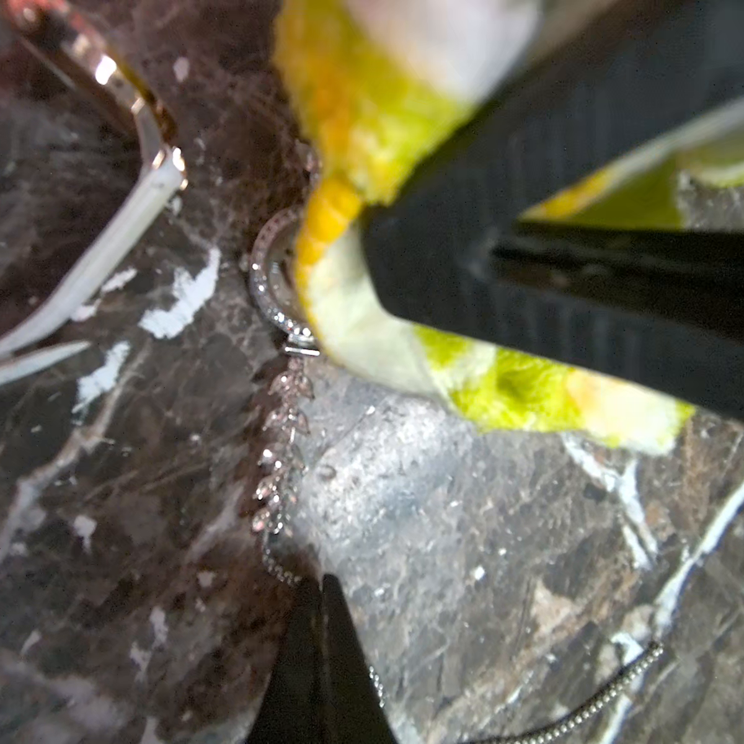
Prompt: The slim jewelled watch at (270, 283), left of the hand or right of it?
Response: Left, no doubt.

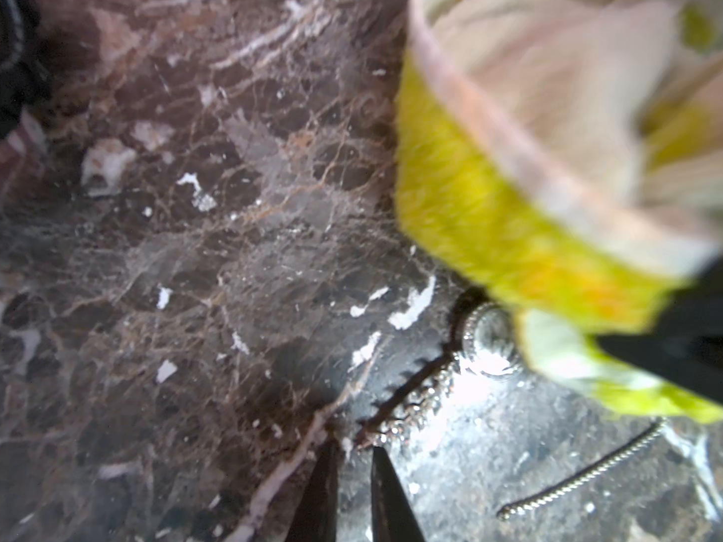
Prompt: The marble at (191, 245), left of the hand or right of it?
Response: Left, no doubt.

